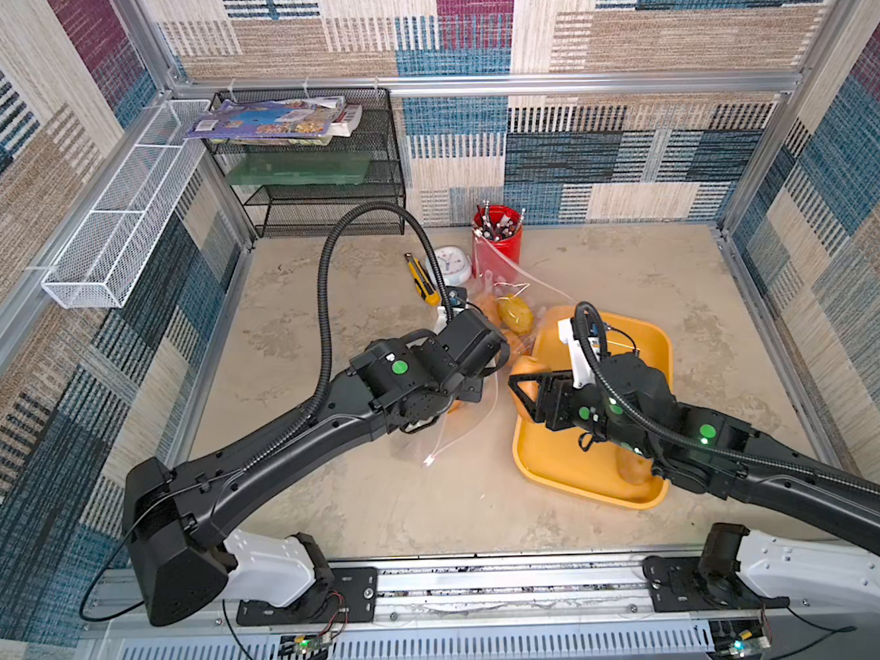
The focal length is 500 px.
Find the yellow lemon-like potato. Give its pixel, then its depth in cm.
(516, 315), 95.9 cm
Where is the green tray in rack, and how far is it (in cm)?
(303, 168), 98.3 cm
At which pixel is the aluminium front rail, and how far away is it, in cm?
(562, 607), 74.2 cm
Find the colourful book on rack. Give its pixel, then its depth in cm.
(298, 120), 83.2 cm
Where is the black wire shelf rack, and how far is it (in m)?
(310, 162), 1.058 m
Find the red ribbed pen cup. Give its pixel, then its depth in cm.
(497, 229), 101.3 cm
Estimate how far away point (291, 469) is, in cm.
43.8
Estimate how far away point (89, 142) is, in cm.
76.2
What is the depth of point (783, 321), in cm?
107.0
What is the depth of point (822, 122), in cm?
93.9
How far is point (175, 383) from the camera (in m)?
0.965
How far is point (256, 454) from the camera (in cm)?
43.7
